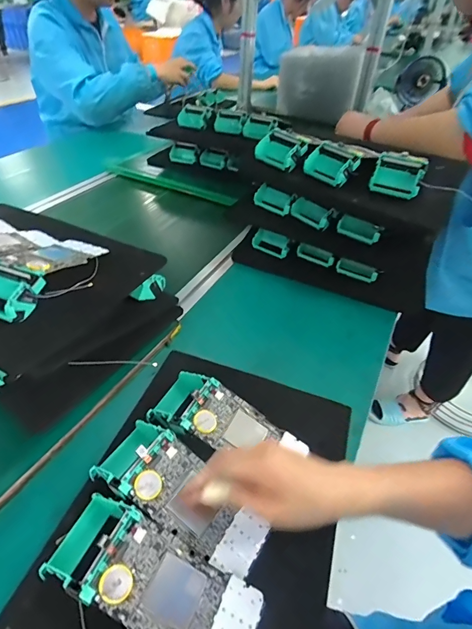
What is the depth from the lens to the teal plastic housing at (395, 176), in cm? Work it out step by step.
Edge pixels: (375, 165), (423, 179)
Real size across the line of sight ≈ 7.6 cm
Size in pixels = √((423 - 375)² + (179 - 165)²) = 50 px
Focal length ≈ 380 px
Distance from the camera = focal length · real size / size in pixels = 380 · 7.6 / 50 = 57.8 cm
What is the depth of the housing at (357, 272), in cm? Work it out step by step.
Edge pixels: (336, 264), (377, 277)
Real size across the line of sight ≈ 7.6 cm
Size in pixels = √((377 - 336)² + (277 - 264)²) = 43 px
Distance from the camera = focal length · real size / size in pixels = 380 · 7.6 / 43 = 67.2 cm
